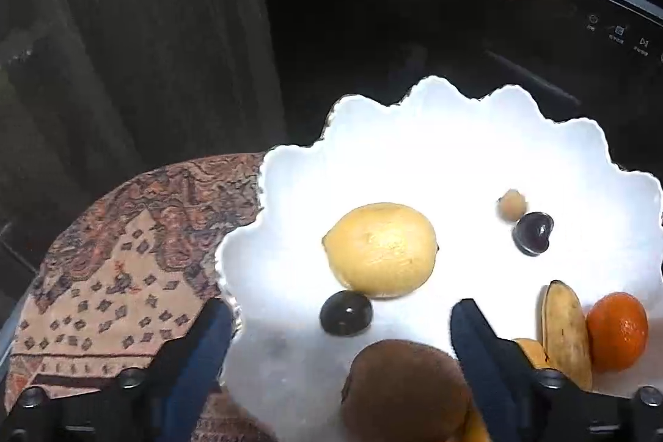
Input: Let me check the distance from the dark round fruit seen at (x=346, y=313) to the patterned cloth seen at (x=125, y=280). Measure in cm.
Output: 16.8 cm.
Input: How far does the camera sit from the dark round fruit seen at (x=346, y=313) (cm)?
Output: 19.7 cm.
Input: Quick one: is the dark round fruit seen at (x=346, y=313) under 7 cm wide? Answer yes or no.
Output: Yes.
